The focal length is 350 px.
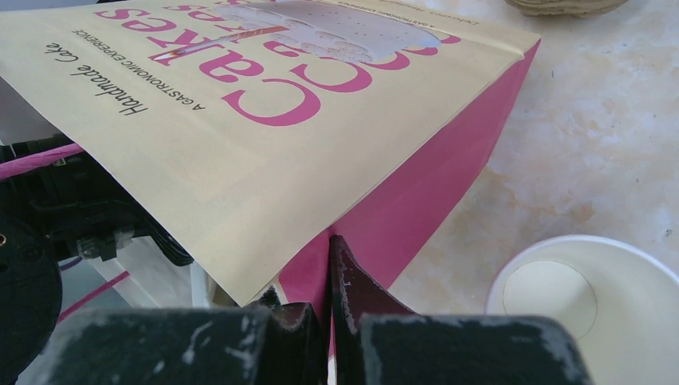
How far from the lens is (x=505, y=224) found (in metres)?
0.306

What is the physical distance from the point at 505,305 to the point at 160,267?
39.2 centimetres

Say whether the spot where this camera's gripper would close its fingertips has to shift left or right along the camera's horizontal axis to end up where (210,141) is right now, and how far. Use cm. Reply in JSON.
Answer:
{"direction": "left", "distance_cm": 4.5}

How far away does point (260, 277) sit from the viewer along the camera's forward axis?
3.69 inches

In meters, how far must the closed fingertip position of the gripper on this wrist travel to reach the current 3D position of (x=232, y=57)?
0.116

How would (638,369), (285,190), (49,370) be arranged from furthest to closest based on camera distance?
(638,369), (285,190), (49,370)

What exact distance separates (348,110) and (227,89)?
5.8cm

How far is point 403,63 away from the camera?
0.643ft

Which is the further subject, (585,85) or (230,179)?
(585,85)

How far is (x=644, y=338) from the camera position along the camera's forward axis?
0.608 feet

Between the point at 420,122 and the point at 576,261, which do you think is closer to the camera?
the point at 420,122

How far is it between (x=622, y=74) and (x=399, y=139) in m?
0.270

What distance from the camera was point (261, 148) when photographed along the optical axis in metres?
0.131

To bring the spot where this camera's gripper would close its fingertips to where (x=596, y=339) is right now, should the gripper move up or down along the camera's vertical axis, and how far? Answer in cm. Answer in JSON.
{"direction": "down", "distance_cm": 7.7}

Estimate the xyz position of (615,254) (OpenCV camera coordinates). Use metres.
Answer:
(0.139, 0.030, 0.172)

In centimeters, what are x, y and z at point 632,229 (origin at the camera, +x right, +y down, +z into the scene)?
(23.3, 2.8, 27.2)

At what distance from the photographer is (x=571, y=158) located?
29.4 centimetres

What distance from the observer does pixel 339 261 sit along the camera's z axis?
0.109 metres

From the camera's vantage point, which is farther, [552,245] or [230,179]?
[552,245]

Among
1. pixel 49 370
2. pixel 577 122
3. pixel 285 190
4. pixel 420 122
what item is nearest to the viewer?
pixel 49 370

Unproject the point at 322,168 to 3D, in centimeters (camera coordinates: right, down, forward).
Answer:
(-0.6, -0.9, 12.7)

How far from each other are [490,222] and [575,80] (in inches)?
5.70

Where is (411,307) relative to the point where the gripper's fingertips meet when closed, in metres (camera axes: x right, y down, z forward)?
(0.072, 0.086, 0.177)

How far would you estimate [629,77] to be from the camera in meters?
0.287

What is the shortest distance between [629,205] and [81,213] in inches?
14.53

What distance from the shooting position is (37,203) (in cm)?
14.3
